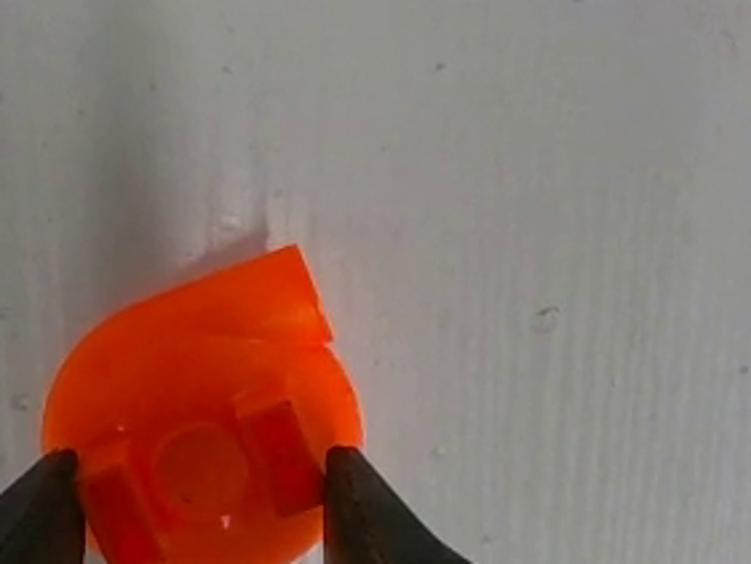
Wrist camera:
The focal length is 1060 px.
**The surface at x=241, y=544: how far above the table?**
About 0.016 meters

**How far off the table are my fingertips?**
About 0.015 meters

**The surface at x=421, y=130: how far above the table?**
About 0.000 meters

